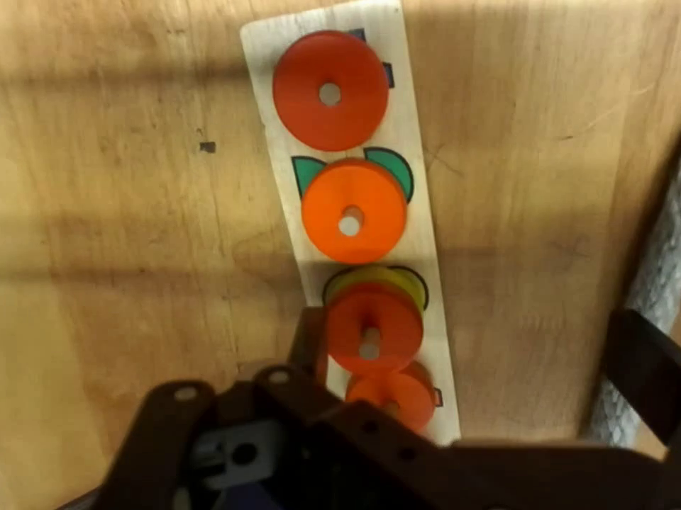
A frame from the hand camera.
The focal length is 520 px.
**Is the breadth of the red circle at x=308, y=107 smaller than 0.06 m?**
yes

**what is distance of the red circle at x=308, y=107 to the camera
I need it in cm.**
16.3 cm

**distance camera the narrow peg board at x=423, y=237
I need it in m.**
0.197 m

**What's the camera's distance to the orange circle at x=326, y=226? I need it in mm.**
178 mm

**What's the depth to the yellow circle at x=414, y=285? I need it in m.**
0.194 m

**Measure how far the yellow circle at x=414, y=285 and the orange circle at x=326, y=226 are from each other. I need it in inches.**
1.6 in

